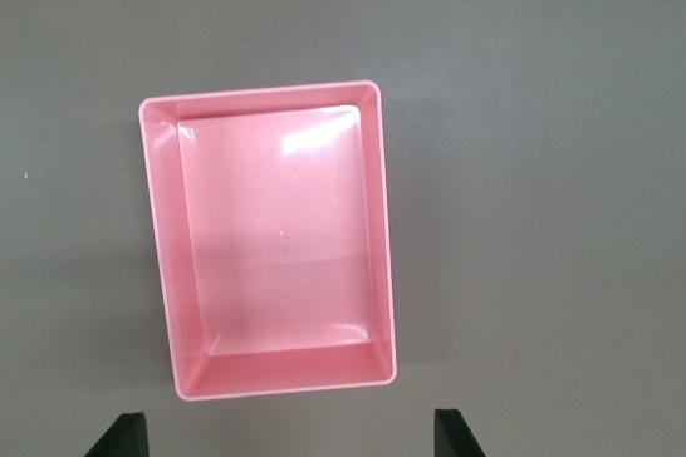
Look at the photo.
[request] Distance of the pink bin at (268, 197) from the gripper fingertips? Answer in metres. Use a full sentence.
[reply] Distance from the claw tips to the pink bin is estimated at 0.448 m.
